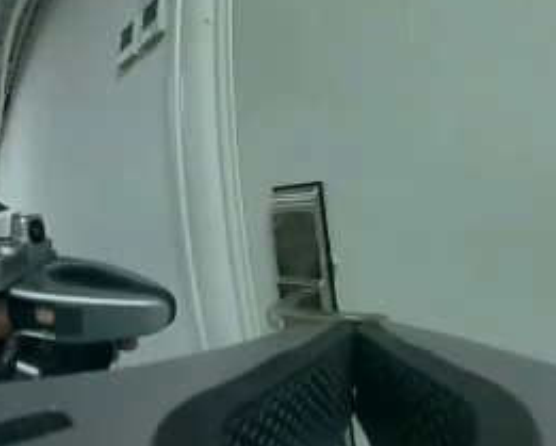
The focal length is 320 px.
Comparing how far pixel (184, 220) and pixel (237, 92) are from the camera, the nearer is pixel (237, 92).
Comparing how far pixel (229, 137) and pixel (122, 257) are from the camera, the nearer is pixel (229, 137).
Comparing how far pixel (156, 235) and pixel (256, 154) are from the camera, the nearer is pixel (256, 154).
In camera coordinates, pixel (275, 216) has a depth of 37.9cm.
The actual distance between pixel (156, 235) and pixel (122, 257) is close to 18.8cm.
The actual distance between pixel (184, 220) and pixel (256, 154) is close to 15.5cm.
